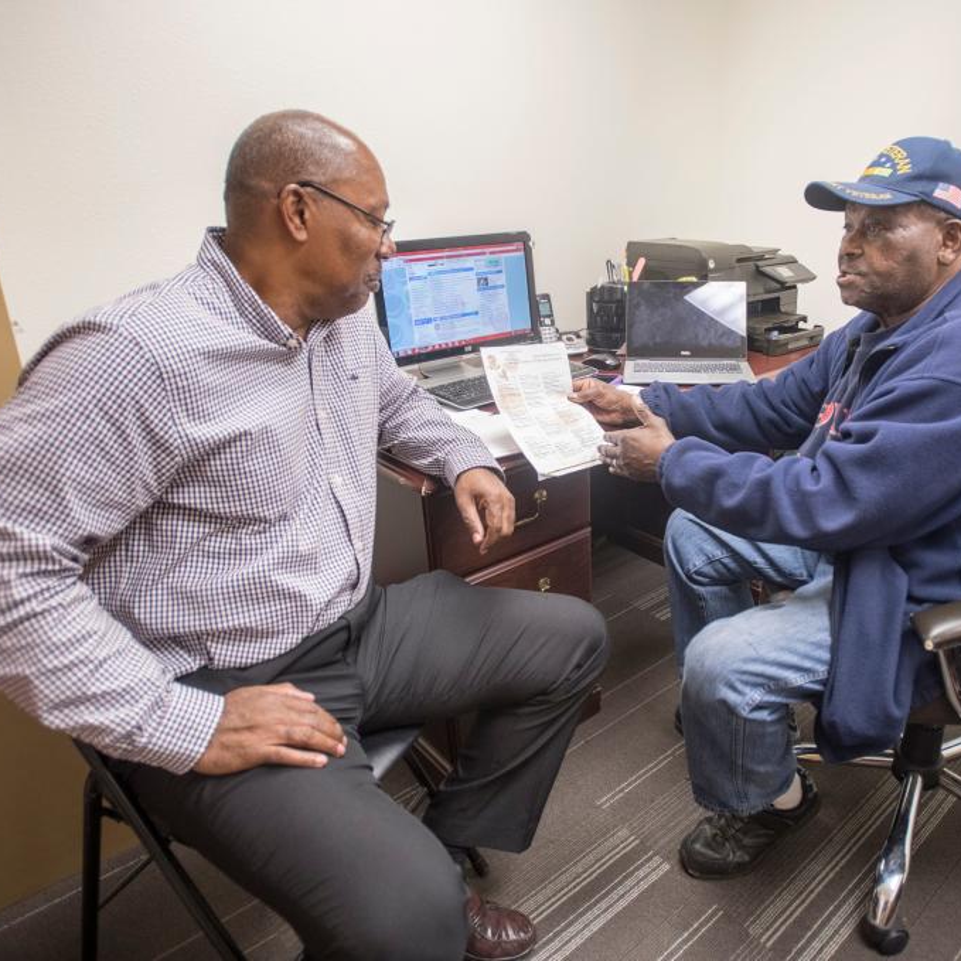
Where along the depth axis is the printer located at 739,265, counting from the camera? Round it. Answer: 1.9 meters
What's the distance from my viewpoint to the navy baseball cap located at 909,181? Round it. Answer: 1.2 meters
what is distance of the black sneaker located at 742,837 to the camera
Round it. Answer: 1.4 meters
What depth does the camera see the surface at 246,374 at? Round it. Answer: 1.1 meters
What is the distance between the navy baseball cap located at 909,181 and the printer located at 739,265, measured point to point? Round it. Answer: 0.7 meters
